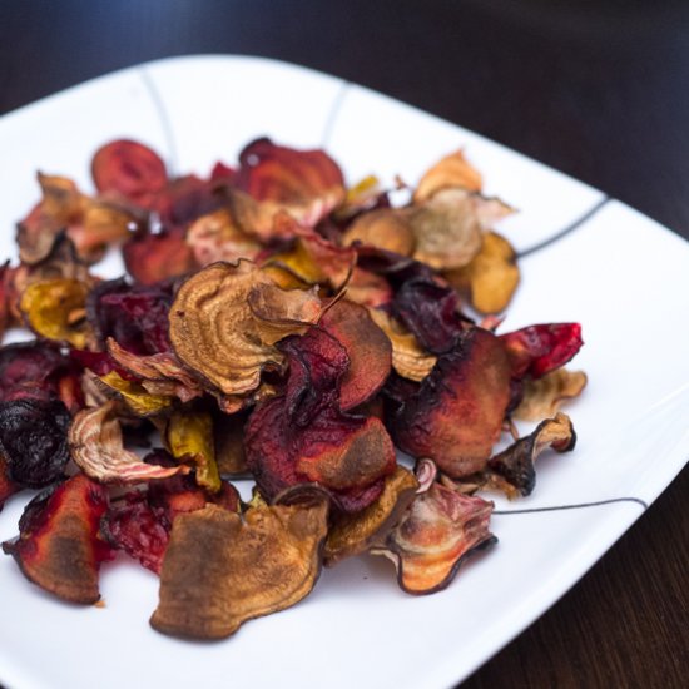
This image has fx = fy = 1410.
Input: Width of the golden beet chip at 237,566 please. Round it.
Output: approx. 1 inch
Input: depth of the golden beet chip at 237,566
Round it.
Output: approx. 13 inches
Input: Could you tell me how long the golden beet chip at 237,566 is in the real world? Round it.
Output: approx. 2 inches
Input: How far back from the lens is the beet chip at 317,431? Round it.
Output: approx. 14 inches
